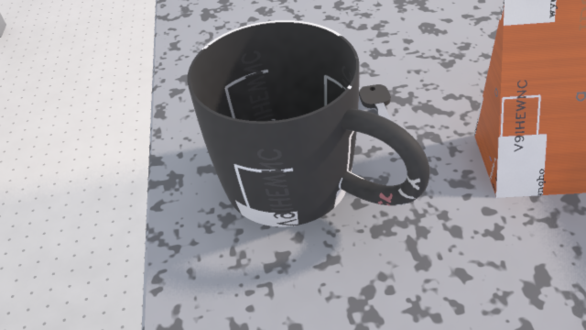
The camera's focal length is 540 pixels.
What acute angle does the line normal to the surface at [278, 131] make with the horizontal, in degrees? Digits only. 0
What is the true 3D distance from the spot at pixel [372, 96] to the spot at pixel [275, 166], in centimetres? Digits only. 12.6
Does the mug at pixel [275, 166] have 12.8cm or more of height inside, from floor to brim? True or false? false
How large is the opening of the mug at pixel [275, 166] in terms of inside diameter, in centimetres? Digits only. 7.8
